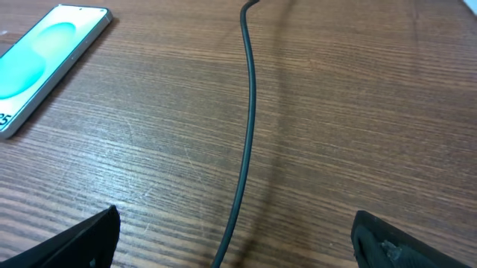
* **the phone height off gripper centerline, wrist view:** Up 0.04 m
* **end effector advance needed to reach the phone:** 0.13 m
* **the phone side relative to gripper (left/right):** Left
